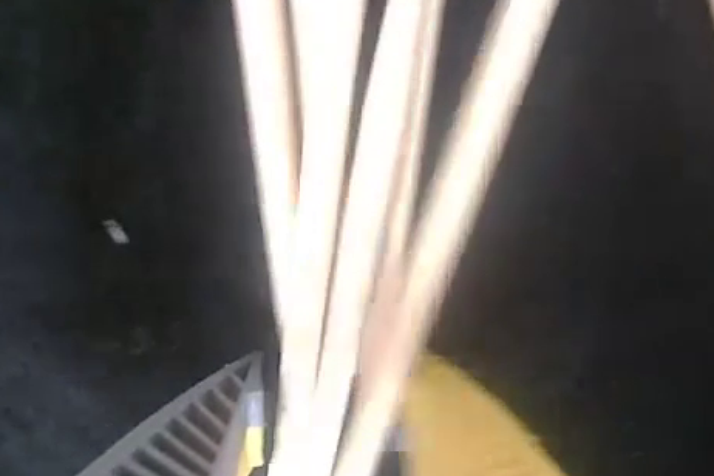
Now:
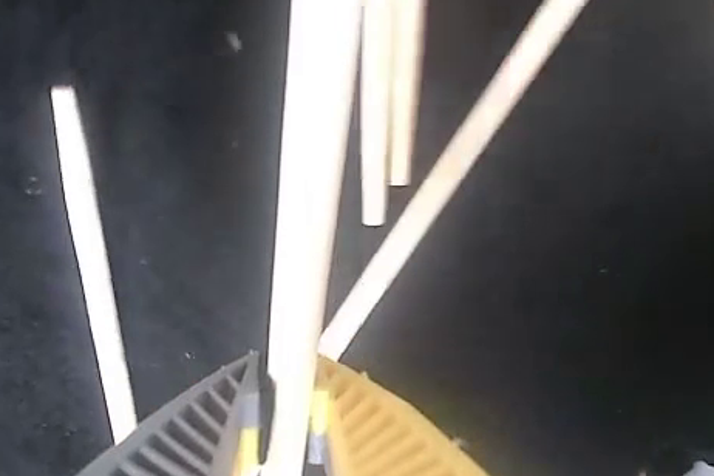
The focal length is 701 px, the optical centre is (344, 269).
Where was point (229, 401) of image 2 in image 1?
on the gripper
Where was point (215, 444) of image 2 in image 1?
on the gripper
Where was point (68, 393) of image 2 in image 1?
out of view
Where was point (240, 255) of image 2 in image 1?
hidden
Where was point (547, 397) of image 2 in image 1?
out of view
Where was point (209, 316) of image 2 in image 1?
out of view
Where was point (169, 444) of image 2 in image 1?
on the gripper
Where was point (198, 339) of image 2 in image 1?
out of view
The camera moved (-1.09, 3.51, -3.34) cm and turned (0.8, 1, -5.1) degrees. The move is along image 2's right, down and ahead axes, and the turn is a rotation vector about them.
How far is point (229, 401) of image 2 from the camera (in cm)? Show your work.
Match in image 1: it moves with the camera, so can't triangulate
Depth by eye ≈ 11.6 cm
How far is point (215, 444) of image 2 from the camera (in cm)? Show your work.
Match in image 1: it moves with the camera, so can't triangulate
Depth by eye ≈ 10.5 cm
